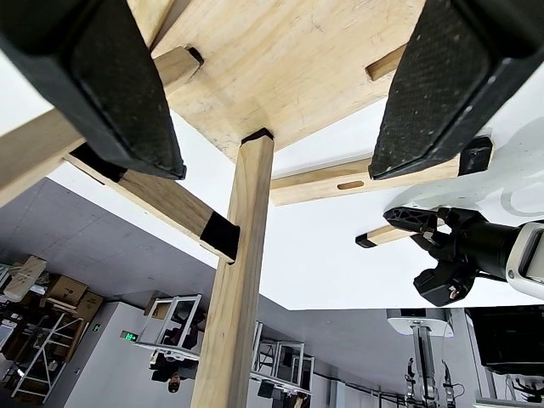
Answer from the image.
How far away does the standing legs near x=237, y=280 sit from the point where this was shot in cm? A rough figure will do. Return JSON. {"estimate_cm": 19}
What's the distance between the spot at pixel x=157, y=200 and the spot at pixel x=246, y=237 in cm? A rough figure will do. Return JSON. {"estimate_cm": 7}
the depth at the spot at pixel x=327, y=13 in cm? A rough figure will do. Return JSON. {"estimate_cm": 18}
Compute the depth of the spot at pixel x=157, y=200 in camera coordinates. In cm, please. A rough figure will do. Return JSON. {"estimate_cm": 17}
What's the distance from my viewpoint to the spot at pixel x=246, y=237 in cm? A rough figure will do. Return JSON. {"estimate_cm": 21}
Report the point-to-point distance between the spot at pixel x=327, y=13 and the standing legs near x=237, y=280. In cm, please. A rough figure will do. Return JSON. {"estimate_cm": 20}
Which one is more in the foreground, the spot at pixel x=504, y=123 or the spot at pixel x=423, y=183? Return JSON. {"estimate": "spot at pixel x=504, y=123"}
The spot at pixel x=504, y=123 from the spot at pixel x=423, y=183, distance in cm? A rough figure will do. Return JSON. {"estimate_cm": 10}
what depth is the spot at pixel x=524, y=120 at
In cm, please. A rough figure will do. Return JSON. {"estimate_cm": 24}
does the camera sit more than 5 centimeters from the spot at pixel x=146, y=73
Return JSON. {"estimate": true}
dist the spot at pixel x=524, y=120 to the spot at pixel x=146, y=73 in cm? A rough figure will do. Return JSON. {"estimate_cm": 31}
